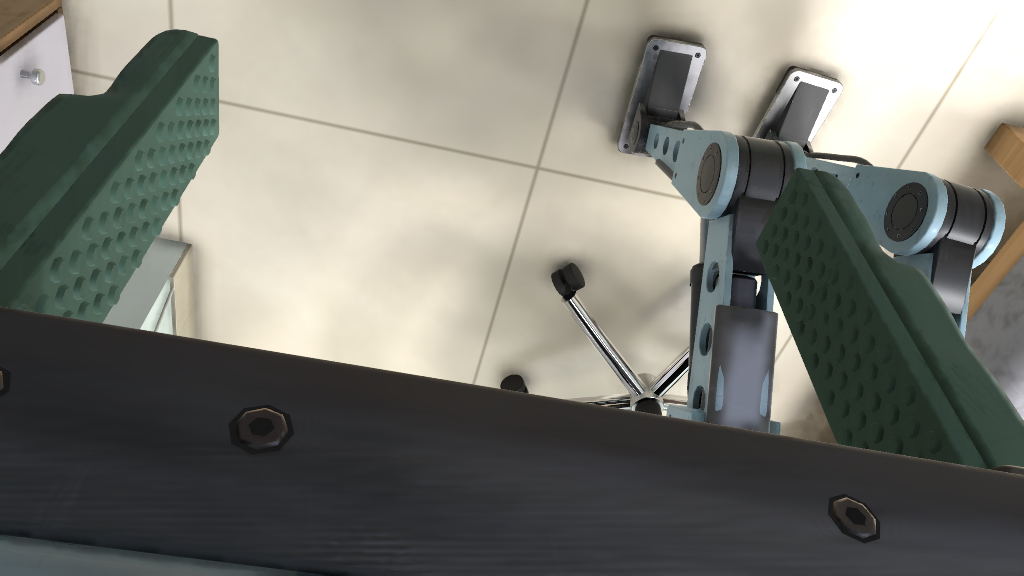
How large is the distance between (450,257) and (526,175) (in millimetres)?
226

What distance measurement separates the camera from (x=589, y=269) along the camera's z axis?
145.0 centimetres

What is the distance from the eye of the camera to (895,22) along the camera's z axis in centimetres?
115.1

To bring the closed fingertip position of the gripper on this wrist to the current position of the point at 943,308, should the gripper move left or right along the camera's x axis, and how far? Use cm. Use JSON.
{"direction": "right", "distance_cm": 6.9}

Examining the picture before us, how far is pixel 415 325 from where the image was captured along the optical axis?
1.541 m

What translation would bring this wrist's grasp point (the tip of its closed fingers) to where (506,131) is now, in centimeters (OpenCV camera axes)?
(-0.9, -23.2, 111.7)

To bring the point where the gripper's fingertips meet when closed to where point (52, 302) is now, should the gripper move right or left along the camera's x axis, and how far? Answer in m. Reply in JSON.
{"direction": "left", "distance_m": 0.052}

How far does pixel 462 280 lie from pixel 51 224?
1.378 m

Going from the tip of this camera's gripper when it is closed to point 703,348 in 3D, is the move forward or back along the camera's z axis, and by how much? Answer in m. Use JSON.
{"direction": "forward", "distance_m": 0.673}

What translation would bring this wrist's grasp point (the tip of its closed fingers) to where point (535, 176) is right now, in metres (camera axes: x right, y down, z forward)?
(0.041, -0.165, 1.171)

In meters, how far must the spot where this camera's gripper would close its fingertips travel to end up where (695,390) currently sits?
0.710

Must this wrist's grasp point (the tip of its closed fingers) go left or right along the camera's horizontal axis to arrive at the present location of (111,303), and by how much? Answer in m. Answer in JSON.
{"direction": "left", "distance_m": 0.056}

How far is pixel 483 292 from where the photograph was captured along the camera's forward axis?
148.6cm

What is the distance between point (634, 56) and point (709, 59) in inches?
4.60

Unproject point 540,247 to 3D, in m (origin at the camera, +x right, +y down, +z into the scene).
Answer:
(0.053, -0.075, 1.417)

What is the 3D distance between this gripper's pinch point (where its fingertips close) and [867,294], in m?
0.069

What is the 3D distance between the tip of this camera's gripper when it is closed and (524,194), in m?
1.202

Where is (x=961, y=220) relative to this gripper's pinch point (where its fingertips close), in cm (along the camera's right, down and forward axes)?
(47.5, -4.4, 66.0)

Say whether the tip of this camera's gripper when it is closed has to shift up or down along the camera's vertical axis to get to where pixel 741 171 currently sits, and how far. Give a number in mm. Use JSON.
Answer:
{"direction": "up", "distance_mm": 91}

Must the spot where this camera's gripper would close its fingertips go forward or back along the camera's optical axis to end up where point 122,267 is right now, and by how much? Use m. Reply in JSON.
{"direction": "back", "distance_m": 0.042}
